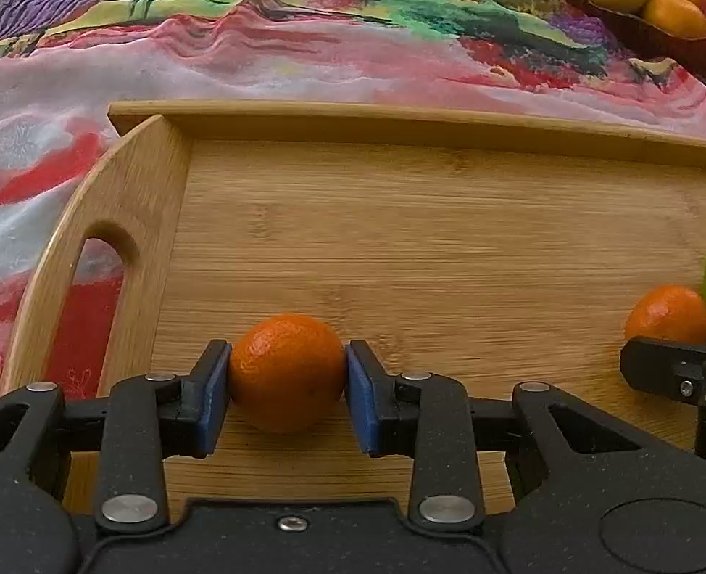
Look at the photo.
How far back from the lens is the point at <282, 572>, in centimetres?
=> The range from the camera to the point at <282, 572> is 5.4 centimetres.
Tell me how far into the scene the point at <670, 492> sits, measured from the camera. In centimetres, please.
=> The camera is separated from the point at <670, 492> by 6.2 centimetres.
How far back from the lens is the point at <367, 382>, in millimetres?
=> Seen from the camera, the point at <367, 382> lies at a depth of 115 millimetres.
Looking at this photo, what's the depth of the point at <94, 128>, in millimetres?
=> The distance from the camera to the point at <94, 128> is 247 millimetres.
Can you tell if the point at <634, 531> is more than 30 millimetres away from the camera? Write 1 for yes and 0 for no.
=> 1
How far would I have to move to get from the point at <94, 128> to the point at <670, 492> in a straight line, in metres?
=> The 3D distance between the point at <94, 128> and the point at <670, 492> comes to 0.278 metres.
